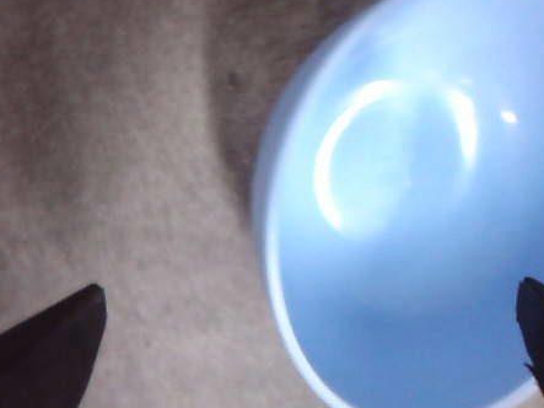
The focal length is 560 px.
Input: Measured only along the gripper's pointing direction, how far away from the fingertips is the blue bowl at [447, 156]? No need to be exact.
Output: About 10 centimetres along the axis.
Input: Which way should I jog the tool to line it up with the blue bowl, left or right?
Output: From what I can see, right.
